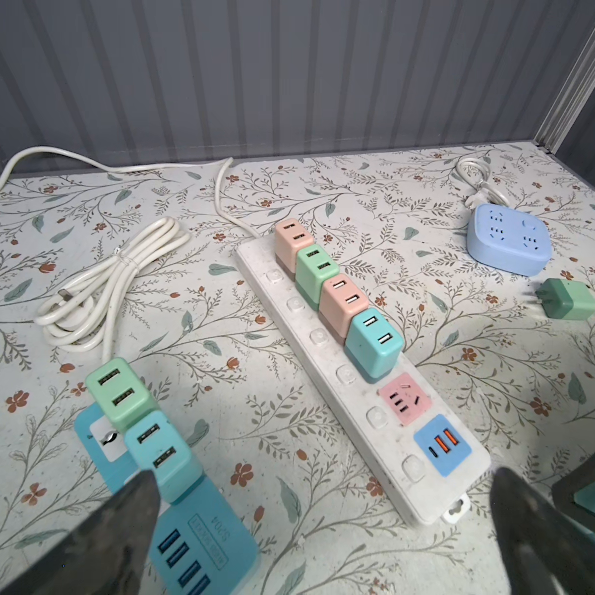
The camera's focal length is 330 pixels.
Pulling the teal cube plug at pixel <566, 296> toward the side edge of the photo it's closest to: left or right?
Right
If a zoomed-in crop is centered on the teal cube plug and I want it on the white power strip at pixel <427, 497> instead, which way do I slide the crop, right or left?
Left
Does `assert z(the teal cube plug) >= z(the blue socket block at pixel <440, 443>)` pass, with z the distance along the camera's optical axis?
Yes
Compared with the blue socket block at pixel <440, 443>, does the teal cube plug have more room between it and the photo's bottom edge?
Yes
